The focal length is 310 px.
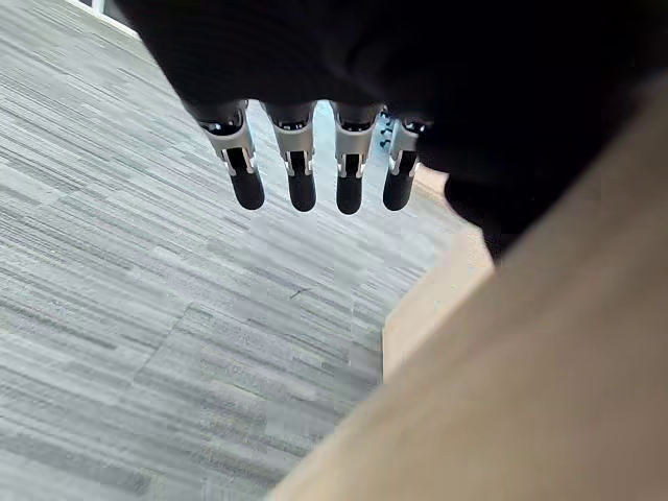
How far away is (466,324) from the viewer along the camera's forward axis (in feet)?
0.229

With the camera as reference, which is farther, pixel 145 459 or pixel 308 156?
pixel 145 459

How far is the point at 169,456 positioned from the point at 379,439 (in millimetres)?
698

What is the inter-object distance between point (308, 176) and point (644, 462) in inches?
6.08

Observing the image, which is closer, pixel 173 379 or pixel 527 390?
pixel 527 390

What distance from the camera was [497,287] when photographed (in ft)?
0.200

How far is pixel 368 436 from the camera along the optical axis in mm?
81

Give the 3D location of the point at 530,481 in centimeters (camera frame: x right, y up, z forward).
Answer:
(2.8, -3.3, 4.8)

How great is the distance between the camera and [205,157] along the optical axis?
1504 mm

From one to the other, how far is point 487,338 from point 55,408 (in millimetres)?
783

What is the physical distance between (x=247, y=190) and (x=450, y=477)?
0.133 meters

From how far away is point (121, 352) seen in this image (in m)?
0.687

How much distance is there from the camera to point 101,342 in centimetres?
68.1

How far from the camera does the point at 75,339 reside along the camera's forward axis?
0.662m

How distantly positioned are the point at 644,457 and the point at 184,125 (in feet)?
6.349

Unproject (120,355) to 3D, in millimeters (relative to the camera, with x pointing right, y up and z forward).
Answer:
(-479, -205, 681)

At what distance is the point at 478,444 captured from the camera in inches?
2.21

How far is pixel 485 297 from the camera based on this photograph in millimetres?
66

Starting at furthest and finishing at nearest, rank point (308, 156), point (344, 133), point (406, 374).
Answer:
point (308, 156)
point (344, 133)
point (406, 374)

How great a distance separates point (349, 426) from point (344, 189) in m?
0.112

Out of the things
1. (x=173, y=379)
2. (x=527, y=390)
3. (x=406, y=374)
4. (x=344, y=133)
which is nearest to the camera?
(x=527, y=390)

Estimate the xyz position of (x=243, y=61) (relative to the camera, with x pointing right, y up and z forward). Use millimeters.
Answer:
(-19, 38, 62)

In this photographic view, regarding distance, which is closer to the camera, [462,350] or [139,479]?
[462,350]
